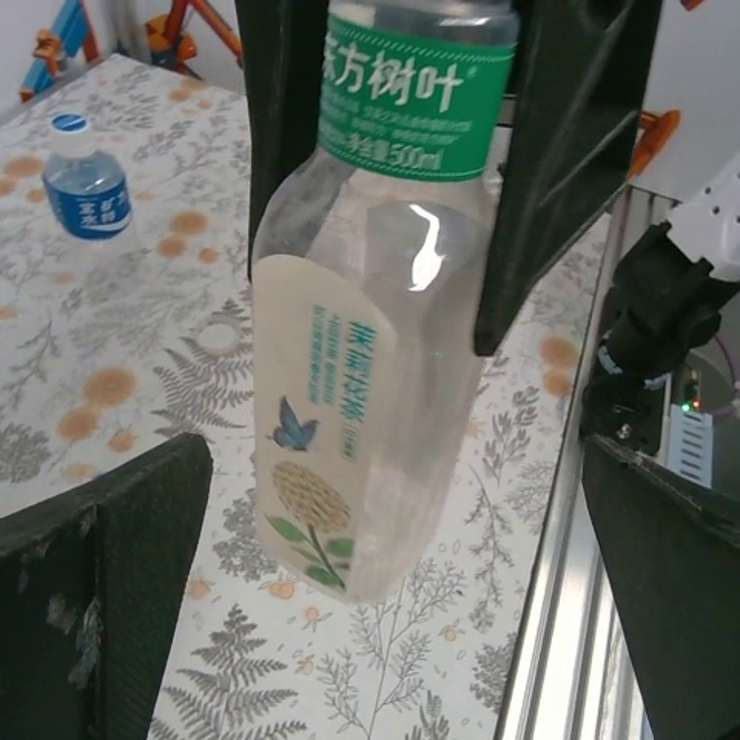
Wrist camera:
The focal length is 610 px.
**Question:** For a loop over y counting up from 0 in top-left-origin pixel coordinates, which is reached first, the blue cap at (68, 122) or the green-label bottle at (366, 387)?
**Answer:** the blue cap

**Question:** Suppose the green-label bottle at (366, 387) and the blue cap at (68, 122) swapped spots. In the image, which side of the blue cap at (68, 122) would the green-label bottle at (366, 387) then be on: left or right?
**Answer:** left

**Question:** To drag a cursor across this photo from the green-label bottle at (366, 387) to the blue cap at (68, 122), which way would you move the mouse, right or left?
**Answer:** left

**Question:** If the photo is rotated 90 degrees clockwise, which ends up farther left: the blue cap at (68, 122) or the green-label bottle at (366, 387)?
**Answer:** the green-label bottle

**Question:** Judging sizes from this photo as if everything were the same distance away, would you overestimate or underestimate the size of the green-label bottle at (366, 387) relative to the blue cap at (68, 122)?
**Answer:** overestimate

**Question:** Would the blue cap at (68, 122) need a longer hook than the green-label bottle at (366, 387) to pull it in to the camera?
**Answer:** yes

